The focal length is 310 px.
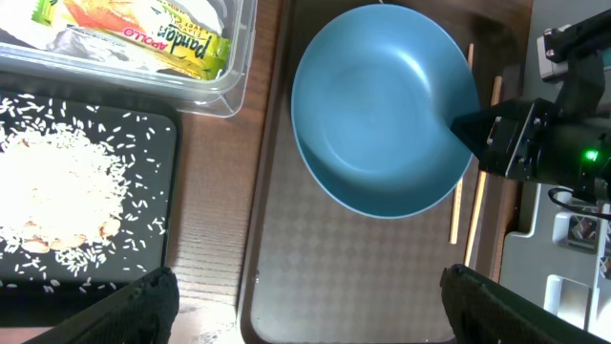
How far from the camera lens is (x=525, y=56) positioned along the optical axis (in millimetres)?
399

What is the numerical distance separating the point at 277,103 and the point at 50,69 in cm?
18.7

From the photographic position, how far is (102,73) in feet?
0.807

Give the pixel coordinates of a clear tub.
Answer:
(239, 57)

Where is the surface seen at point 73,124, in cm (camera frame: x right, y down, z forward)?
(-20.5, -4.2, 26.6)

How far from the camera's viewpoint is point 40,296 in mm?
265

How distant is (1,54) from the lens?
22.5 cm

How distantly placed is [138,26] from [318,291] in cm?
30.1

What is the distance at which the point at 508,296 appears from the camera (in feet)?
0.225

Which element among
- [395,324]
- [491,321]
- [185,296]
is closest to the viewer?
[491,321]

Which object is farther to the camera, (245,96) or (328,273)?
(328,273)

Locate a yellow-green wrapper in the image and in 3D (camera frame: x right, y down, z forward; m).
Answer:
(181, 38), at (-0.110, -0.116, 0.266)

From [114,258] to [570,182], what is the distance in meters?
0.384

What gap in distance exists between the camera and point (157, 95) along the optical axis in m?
0.282

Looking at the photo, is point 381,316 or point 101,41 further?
point 381,316

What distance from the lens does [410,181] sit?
1.117ft

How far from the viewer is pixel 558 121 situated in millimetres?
243

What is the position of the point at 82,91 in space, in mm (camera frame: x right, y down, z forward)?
(-197, -71, 267)

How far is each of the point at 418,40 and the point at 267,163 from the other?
21.2cm
